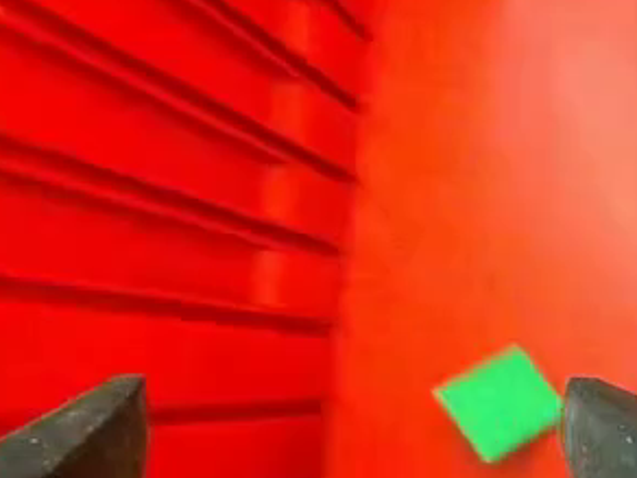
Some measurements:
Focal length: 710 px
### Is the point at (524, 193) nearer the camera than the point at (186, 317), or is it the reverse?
the point at (186, 317)

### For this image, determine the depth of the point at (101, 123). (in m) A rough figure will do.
0.19 metres

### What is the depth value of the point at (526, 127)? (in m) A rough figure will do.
0.28 metres

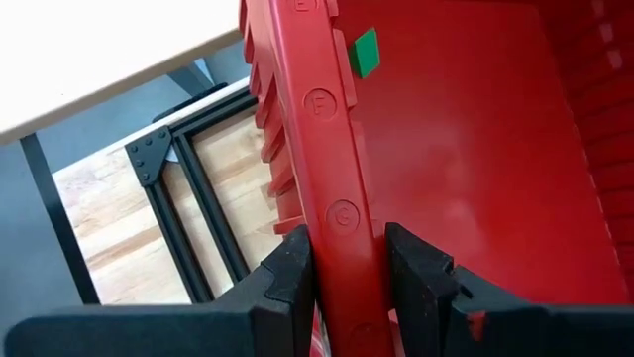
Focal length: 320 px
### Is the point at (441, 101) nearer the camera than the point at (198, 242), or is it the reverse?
the point at (441, 101)

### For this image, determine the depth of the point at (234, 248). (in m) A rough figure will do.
0.40 metres

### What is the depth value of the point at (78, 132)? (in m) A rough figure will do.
1.41 metres

